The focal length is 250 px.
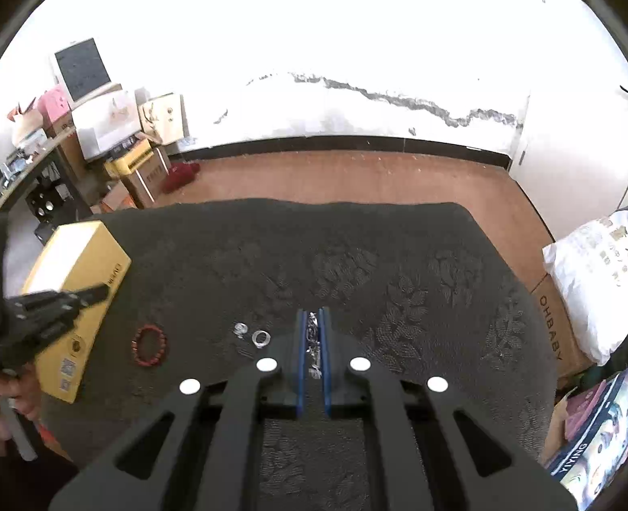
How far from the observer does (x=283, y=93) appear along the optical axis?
4.021ft

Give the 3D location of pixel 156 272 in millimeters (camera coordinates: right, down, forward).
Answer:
(-272, 28, 362)

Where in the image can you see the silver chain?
[313, 343]

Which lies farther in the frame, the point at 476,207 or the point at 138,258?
the point at 476,207

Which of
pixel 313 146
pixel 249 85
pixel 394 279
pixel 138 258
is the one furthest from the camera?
pixel 313 146

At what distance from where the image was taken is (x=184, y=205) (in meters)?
0.478

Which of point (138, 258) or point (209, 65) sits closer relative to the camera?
point (138, 258)

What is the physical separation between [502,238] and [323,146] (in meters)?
1.171

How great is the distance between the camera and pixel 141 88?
3.663 ft

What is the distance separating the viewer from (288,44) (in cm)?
98.7

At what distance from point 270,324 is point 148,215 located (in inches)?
16.64

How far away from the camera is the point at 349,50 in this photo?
0.986 meters

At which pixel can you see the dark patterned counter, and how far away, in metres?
(392, 254), 0.343 metres

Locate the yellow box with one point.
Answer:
(76, 282)

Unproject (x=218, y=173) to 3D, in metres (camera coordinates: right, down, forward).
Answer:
(-0.622, -0.531, 1.459)

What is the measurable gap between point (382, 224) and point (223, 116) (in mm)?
1470

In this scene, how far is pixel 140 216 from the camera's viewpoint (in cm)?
48.2

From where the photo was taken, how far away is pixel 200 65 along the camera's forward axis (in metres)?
1.065

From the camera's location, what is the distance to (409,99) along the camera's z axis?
114.9 centimetres

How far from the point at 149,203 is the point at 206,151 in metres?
0.560
